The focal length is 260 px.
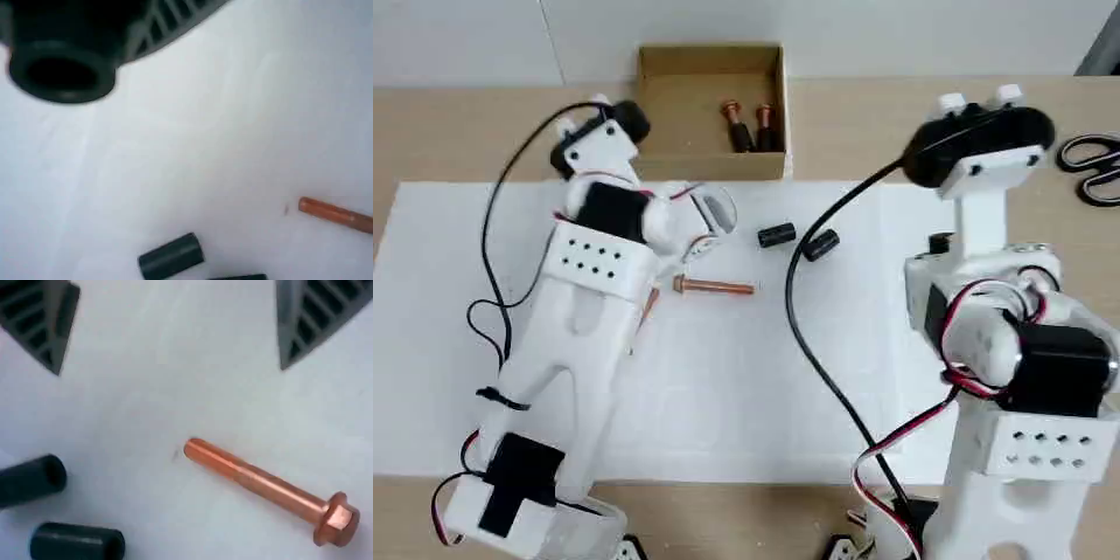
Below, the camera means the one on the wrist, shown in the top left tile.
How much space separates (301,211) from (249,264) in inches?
3.52

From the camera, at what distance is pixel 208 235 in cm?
30.4

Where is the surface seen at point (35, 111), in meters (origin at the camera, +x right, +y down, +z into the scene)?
(-0.188, -0.034, 0.315)

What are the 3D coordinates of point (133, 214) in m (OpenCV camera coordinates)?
(-0.068, 0.085, 0.301)

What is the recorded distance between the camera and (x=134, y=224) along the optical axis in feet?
0.980

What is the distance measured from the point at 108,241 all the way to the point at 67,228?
0.153 ft

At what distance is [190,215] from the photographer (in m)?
0.307

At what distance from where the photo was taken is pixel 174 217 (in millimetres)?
304

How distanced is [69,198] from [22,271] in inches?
3.43

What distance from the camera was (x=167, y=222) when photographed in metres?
0.303

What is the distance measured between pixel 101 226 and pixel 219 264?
0.459 feet

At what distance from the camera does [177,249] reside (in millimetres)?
286

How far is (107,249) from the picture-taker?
0.291 metres

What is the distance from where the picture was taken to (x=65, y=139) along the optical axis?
12.26 inches

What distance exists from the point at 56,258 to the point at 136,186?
11.1 cm

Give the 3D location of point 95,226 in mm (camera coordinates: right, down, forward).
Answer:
(-108, 97, 294)

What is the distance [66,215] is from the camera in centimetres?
29.4

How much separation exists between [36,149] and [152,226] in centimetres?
16.1
